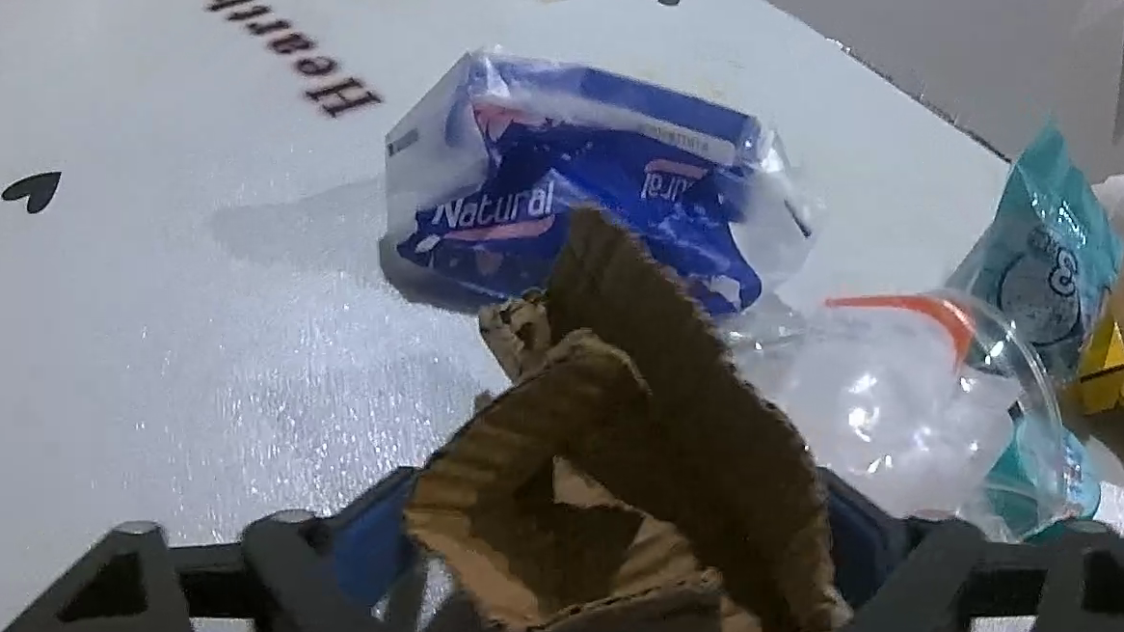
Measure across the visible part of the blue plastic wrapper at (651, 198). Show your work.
True size ≈ 14.1 cm
Endpoints: (387, 159), (812, 222)
Size in pixels = sqrt((812 - 387)^2 + (222 - 159)^2) = 430 px
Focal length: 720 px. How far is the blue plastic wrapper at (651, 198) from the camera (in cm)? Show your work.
Depth = focal length * true size / size in pixels = 720 * 14.1 / 430 = 23.6 cm
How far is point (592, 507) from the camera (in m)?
0.14
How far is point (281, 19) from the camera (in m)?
0.32
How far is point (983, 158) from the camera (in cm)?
42.4
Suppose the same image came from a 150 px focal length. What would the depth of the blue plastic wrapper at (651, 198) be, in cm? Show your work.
Depth = focal length * true size / size in pixels = 150 * 14.1 / 430 = 4.9 cm
